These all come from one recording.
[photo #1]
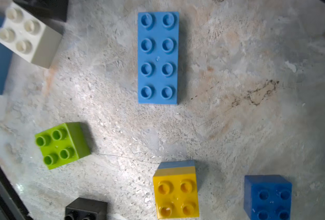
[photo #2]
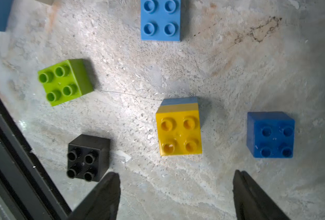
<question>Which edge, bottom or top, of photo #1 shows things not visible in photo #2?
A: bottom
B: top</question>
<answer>B</answer>
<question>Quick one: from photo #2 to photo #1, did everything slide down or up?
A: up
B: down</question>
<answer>B</answer>
